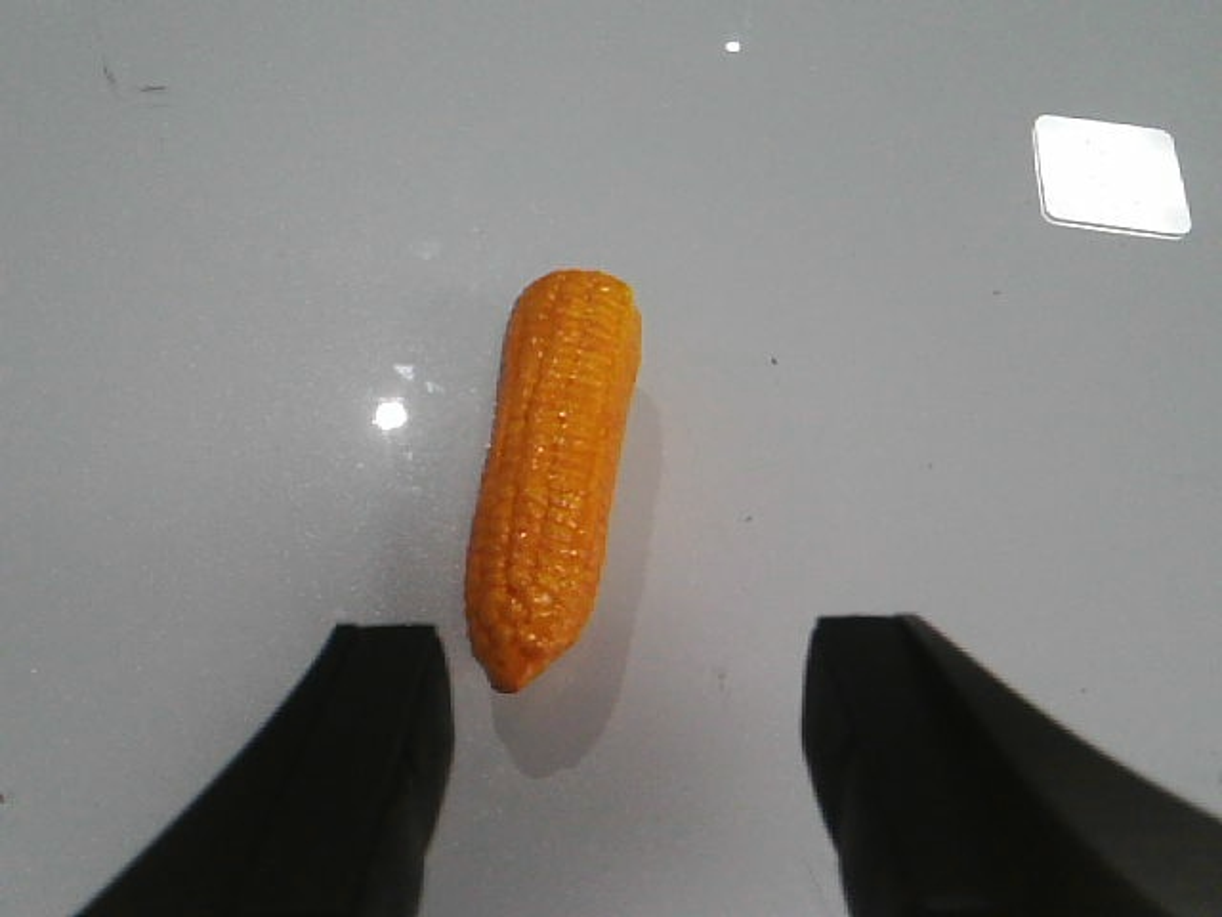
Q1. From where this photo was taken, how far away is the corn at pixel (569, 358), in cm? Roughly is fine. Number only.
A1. 28

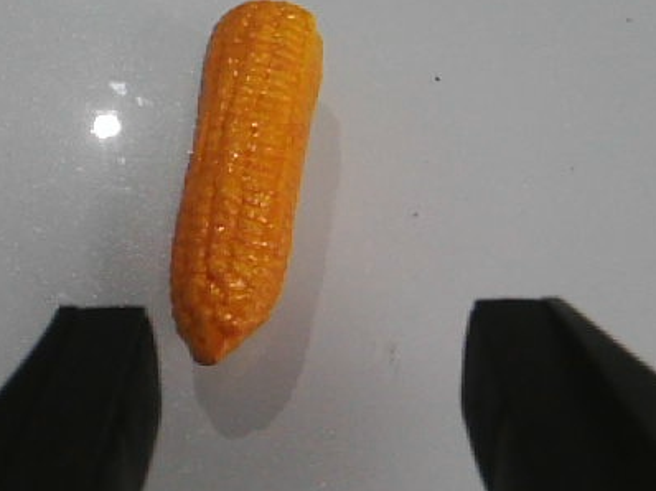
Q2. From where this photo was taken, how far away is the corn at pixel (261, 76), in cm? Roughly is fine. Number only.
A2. 28

